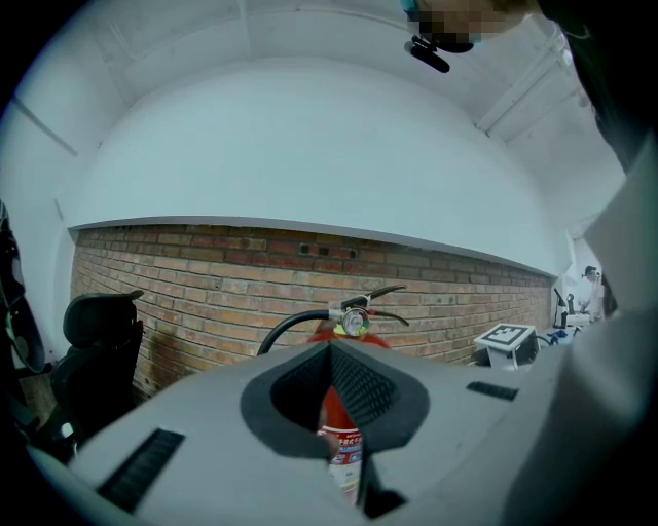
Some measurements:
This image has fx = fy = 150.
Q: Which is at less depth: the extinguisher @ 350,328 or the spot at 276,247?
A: The extinguisher @ 350,328.
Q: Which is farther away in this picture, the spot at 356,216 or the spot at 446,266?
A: The spot at 446,266.
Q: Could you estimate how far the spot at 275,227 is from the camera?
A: 535 millimeters.
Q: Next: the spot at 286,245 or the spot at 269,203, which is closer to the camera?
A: The spot at 269,203.
